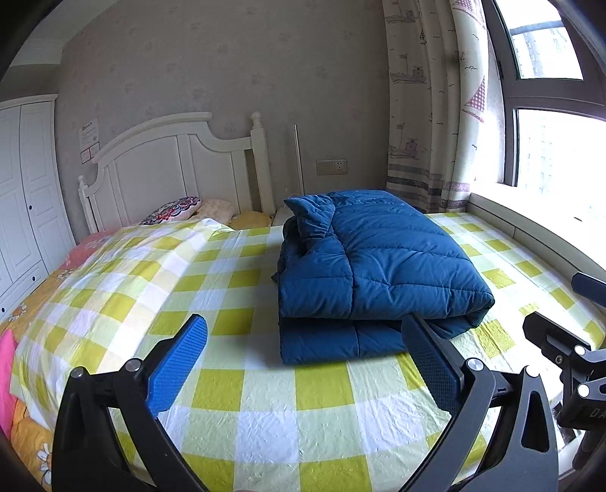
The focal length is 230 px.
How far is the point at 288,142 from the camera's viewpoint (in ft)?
3.82

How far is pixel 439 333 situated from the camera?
21.3 centimetres

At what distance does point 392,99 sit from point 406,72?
0.16 metres

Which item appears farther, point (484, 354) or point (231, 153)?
point (231, 153)

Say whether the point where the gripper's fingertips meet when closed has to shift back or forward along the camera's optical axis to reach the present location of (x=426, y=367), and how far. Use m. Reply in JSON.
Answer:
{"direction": "back", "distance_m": 0.053}

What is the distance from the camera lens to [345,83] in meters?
1.03

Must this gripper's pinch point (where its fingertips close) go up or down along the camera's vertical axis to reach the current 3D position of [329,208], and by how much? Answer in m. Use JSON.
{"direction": "up", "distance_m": 0.095}

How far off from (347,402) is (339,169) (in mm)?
1222

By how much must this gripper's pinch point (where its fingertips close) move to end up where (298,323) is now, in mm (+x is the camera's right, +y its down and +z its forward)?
(-5, 40, 103)

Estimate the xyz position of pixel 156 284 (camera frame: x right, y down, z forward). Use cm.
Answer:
(-27.4, 6.4, 37.3)

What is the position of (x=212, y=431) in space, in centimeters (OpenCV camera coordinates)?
(-8.7, 17.2, 16.0)

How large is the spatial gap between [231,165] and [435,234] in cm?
115.1

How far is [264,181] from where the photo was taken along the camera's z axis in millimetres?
1213

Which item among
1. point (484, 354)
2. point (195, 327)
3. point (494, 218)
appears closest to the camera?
point (195, 327)

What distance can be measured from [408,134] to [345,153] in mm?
402

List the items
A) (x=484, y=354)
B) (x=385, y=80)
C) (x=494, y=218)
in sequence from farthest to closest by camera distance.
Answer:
(x=385, y=80) > (x=494, y=218) > (x=484, y=354)

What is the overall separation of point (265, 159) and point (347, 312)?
3.684 feet

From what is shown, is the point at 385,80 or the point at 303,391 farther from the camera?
the point at 385,80

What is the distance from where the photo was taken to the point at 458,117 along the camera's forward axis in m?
0.50

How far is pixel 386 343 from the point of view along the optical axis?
213mm

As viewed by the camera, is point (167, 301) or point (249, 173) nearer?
point (167, 301)

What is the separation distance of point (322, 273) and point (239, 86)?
1268 mm

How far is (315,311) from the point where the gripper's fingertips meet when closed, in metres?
0.07

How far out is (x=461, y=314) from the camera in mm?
203

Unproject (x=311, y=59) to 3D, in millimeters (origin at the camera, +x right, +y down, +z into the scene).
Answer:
(40, -1034, 961)

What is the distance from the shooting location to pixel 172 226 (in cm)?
56.2

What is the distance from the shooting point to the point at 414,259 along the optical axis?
0.22 m
